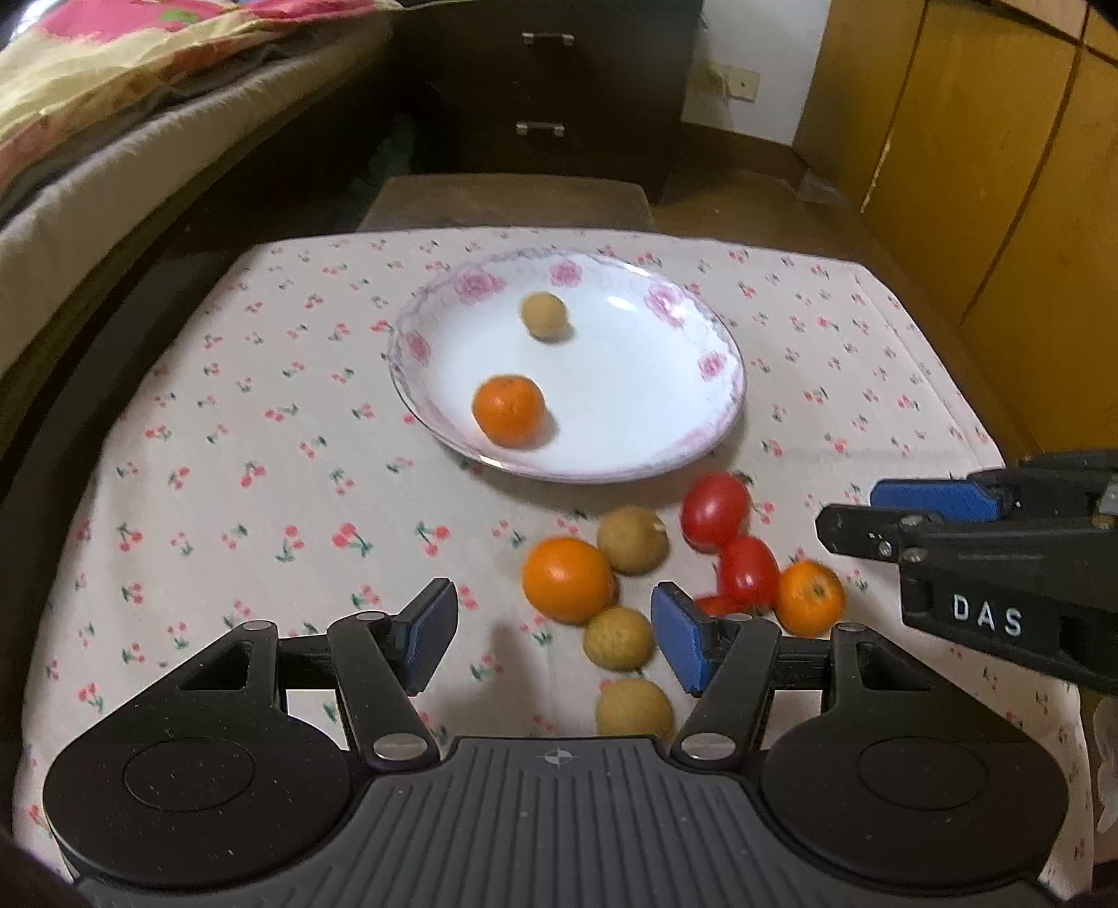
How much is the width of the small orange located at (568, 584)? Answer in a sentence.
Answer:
The true width of the small orange located at (568, 584) is 34 mm.
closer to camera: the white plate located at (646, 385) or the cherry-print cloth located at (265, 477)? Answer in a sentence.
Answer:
In this photo, of the white plate located at (646, 385) and the cherry-print cloth located at (265, 477), the one closer to the camera is the cherry-print cloth.
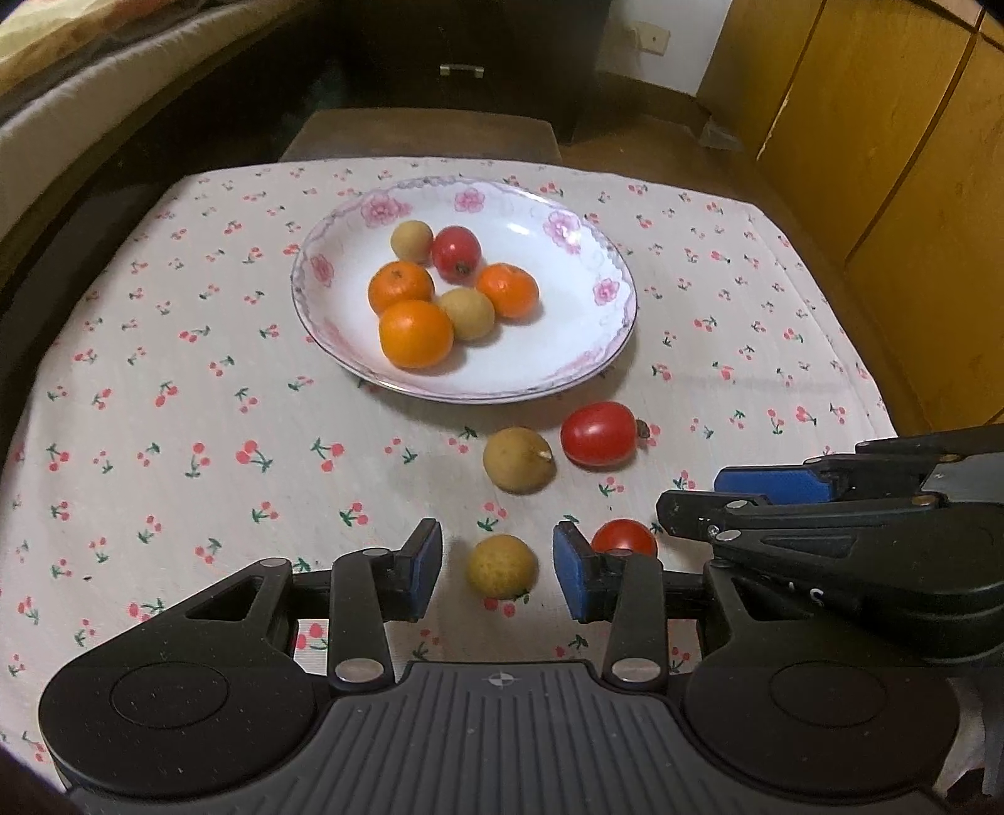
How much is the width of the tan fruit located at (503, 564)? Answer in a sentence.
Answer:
The true width of the tan fruit located at (503, 564) is 28 mm.
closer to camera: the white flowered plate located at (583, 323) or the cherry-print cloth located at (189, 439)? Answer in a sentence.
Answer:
In this photo, of the white flowered plate located at (583, 323) and the cherry-print cloth located at (189, 439), the one closer to the camera is the cherry-print cloth.
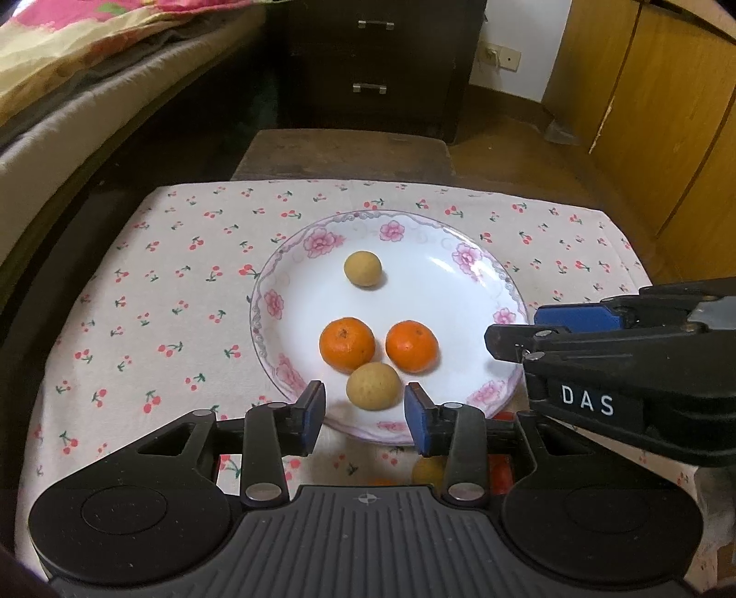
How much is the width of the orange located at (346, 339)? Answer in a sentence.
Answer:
The true width of the orange located at (346, 339) is 34 mm.
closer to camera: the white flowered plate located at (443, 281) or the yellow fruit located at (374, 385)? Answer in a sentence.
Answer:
In this photo, of the white flowered plate located at (443, 281) and the yellow fruit located at (374, 385), the one closer to the camera is the yellow fruit.
